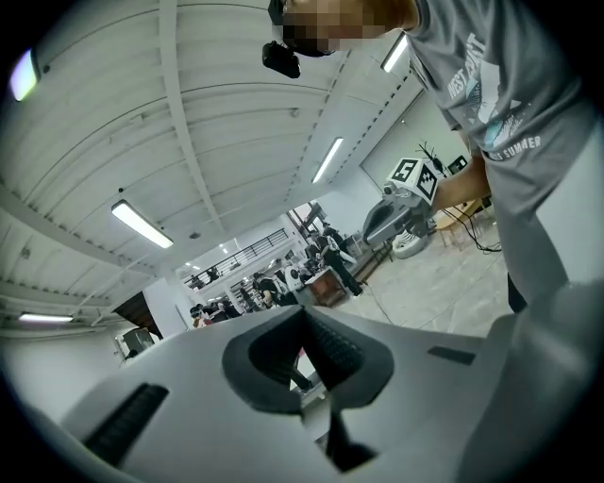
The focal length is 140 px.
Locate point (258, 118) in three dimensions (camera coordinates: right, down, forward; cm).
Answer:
(-48.5, -134.8, 127.2)

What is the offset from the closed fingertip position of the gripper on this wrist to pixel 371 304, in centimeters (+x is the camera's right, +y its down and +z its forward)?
(111.9, 100.6, 194.0)

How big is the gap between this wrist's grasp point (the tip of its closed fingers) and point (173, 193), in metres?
2.155

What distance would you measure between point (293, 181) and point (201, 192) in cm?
203.2

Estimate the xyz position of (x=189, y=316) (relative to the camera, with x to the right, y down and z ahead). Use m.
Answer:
(-2.234, 1.550, 2.187)

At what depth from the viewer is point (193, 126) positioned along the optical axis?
0.923 meters

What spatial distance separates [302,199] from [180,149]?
125.10 inches

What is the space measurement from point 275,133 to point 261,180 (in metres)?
0.927

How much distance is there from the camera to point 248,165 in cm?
187.5

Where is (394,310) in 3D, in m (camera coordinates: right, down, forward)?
(1.201, 0.939, 1.547)

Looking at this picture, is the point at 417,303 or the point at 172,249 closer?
the point at 417,303

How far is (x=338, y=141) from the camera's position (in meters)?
2.005

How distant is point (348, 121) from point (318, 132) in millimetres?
738

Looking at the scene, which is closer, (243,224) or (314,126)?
(314,126)

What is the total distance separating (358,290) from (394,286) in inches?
29.79

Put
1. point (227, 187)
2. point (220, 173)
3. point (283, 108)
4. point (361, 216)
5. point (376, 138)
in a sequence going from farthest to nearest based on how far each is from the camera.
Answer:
1. point (361, 216)
2. point (376, 138)
3. point (227, 187)
4. point (220, 173)
5. point (283, 108)

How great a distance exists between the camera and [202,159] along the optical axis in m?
1.304

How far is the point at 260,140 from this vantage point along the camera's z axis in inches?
62.25

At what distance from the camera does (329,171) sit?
3.693m

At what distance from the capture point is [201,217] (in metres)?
2.150

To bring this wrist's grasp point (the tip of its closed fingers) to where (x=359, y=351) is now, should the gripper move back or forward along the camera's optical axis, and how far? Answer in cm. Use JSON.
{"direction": "back", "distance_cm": 5.1}

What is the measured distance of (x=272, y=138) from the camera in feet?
5.476

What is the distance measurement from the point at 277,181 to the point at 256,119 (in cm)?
147.5

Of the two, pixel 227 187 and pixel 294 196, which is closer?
pixel 227 187

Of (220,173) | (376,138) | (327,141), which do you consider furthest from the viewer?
(376,138)

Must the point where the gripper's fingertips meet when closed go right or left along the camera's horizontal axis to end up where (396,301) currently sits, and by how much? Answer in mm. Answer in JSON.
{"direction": "right", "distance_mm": 1317}

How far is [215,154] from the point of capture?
1365 mm
